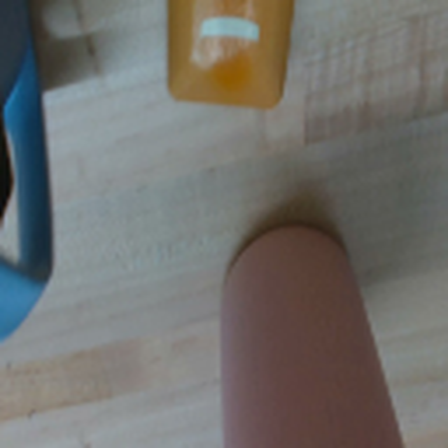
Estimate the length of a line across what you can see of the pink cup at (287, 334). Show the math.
Physical size ≈ 6.2 cm
Endpoints: (222, 334), (369, 334)
Size in pixels = 369 - 222 = 147 px
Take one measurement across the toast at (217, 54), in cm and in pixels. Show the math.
Physical size ≈ 4.0 cm
Endpoints: (169, 54), (285, 54)
Size in pixels = 285 - 169 = 116 px
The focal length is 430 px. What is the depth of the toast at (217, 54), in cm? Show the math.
Distance = focal length * physical size / size in pixels = 430 * 4.0 / 116 = 14.8 cm
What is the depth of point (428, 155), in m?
0.196
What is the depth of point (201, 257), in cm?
21.3
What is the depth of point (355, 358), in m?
0.160
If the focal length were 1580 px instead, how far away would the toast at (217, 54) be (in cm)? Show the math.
Distance = focal length * physical size / size in pixels = 1580 * 4.0 / 116 = 54.5 cm
